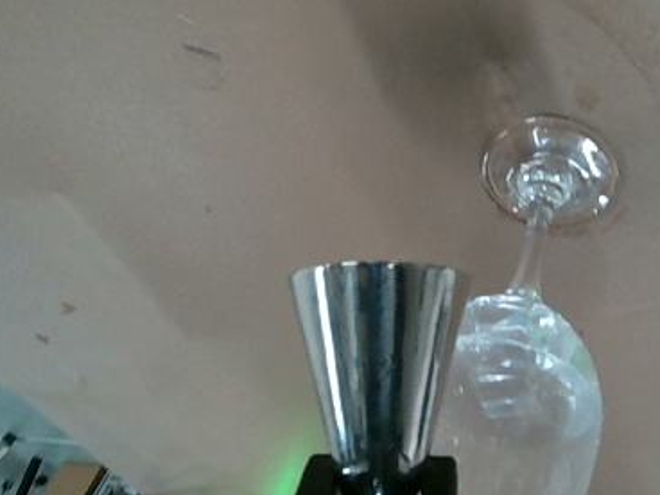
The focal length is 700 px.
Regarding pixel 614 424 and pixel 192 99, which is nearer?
pixel 192 99

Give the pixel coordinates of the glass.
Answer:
(537, 397)

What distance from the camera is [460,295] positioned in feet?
0.48

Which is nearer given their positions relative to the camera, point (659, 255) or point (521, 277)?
point (659, 255)

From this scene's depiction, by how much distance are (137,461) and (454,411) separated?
0.69 m

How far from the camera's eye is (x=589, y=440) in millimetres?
248

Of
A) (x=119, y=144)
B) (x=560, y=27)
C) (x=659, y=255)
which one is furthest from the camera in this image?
(x=119, y=144)

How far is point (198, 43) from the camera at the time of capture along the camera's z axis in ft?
1.20

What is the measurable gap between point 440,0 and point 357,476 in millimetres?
224

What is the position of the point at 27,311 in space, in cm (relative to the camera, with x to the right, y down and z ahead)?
(-26.4, 5.7, 65.0)

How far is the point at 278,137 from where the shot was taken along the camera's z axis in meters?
0.39

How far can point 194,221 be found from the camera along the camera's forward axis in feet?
1.56

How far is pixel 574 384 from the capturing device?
0.25 m

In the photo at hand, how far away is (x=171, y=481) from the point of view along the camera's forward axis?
2.851ft

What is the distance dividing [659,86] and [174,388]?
519 mm

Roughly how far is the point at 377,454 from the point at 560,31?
0.718 feet

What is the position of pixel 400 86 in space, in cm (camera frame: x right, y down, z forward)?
(3.5, -7.8, 33.8)

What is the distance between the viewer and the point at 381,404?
0.14 metres
